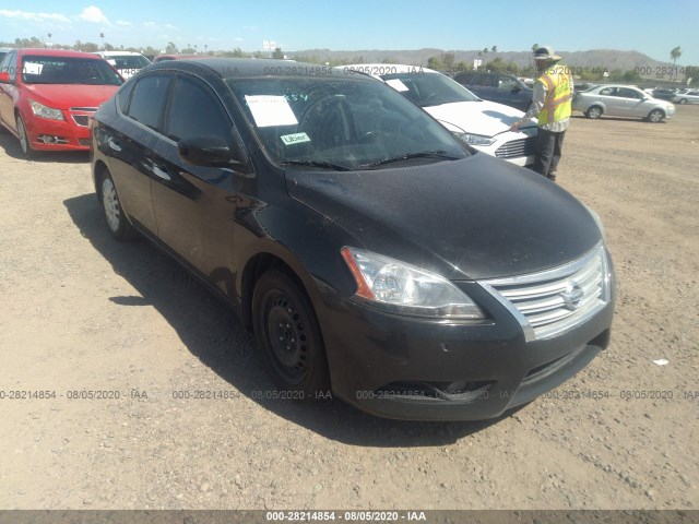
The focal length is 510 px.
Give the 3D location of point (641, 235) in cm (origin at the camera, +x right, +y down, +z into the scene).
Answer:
(315, -29, 552)

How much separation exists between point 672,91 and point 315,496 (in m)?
42.1

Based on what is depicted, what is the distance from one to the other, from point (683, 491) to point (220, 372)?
7.91 feet

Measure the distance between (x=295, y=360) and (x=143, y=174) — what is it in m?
2.11

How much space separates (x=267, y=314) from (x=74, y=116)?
674cm

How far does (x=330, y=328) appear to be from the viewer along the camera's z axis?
2297 millimetres

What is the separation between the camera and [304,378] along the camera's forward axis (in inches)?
104

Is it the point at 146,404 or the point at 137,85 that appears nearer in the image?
the point at 146,404

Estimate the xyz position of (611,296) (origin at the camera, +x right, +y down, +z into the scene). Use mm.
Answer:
(1370, 180, 2684)

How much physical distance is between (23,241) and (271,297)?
348 cm

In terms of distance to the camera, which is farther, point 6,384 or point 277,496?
point 6,384

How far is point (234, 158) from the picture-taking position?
287 centimetres

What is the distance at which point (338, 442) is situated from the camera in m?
2.54

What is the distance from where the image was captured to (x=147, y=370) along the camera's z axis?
3039mm

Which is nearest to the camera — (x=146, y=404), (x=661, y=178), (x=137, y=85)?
(x=146, y=404)

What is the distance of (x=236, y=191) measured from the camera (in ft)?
9.45

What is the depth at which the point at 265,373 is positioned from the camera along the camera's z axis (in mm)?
3039

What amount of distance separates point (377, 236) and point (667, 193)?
6.72 meters

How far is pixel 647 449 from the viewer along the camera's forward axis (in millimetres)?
2525

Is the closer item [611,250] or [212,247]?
[212,247]

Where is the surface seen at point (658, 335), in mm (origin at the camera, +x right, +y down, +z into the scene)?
(2122, 507, 3523)

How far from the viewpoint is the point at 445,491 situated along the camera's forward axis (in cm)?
227

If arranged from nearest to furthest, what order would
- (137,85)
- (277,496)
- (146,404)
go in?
1. (277,496)
2. (146,404)
3. (137,85)
